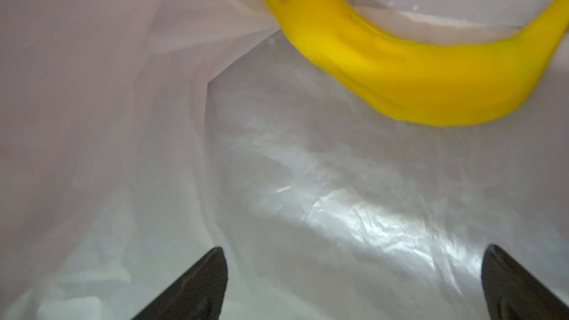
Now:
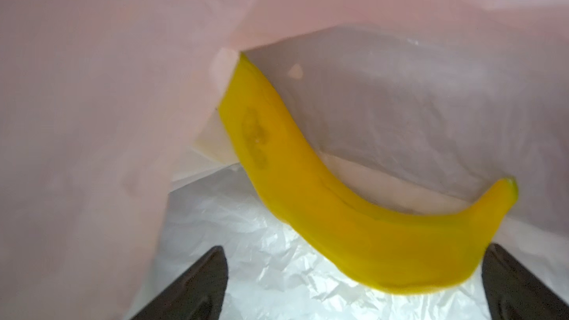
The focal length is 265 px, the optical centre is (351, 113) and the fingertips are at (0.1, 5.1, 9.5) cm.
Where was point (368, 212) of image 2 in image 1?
[401, 44]
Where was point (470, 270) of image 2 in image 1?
[524, 90]
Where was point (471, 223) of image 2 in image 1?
[527, 38]
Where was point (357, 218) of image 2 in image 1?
[389, 50]
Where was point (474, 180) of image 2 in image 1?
[531, 2]
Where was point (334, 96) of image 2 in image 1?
out of view
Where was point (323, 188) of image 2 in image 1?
[350, 20]
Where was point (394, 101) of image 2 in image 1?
out of view
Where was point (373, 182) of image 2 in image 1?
[409, 27]
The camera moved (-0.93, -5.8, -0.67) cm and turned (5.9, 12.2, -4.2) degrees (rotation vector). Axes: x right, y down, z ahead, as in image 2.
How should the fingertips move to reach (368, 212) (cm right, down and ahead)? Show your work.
In image 1: (401, 44)
Lens distortion: small
Without the rotation = (401, 44) rotated by (-5.9, -12.2, 4.2) degrees = (347, 75)
Shift in y = 75 - 212 = -137 px
Pixels from centre = 75 - 113 = -38 px
Depth = (focal length × move down - pixels from centre × move ahead) / shift = (265 × (-5.8) - (-38) × (-0.67)) / (-137) = (-1537 - 25.46) / (-137) = -1562.46 / (-137) = 11.4 cm
Right of the camera ≈ 0.8 cm
Down from the camera ≈ 4.0 cm
Offset = (right, down, depth) - fingertips = (0.8, 4.0, 11.4) - (0.1, 5.1, 9.5) = (0.7, -1.1, 1.9) cm
Between the fingers? no
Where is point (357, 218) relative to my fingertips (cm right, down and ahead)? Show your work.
In image 1: (389, 50)
Lens distortion: small, but non-square pixels can throw off triangulation
Estimated depth ≈ 12.2 cm
Right of the camera ≈ 0.3 cm
Down from the camera ≈ 4.5 cm
Offset = (right, down, depth) - fingertips = (0.3, 4.5, 12.2) - (0.1, 5.1, 9.5) = (0.2, -0.6, 2.7) cm
Between the fingers? no
